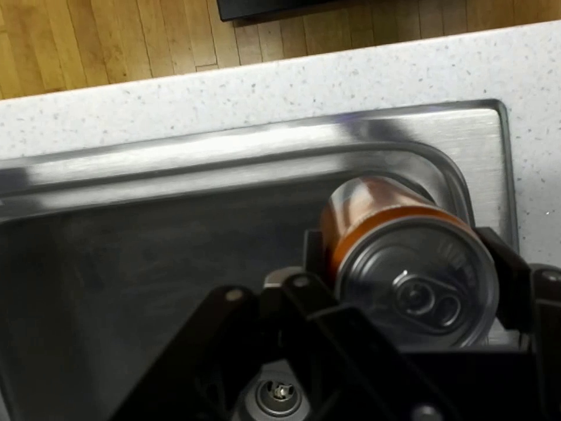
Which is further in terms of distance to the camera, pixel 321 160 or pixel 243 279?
pixel 243 279

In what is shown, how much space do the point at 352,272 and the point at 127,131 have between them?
219mm

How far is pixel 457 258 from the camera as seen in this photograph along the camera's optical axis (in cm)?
12.9

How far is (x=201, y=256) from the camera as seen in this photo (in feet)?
1.407

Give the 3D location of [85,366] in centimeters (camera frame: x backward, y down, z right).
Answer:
(-45.3, 15.8, -19.6)

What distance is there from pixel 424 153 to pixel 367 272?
17.2cm

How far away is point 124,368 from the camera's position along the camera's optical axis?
466 mm

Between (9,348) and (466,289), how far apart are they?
0.375m

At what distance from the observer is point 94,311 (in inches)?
17.73

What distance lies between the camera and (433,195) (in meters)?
0.284

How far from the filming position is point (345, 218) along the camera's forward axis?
0.503 ft

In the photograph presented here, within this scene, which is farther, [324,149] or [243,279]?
[243,279]

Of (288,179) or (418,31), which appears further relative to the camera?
(418,31)

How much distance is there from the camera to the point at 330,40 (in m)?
1.077

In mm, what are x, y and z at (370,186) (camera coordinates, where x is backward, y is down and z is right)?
(-184, -10, 39)

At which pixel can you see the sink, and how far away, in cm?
(478,134), 26.9 cm

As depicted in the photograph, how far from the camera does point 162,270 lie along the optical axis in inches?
17.17

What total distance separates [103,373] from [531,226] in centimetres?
43.1
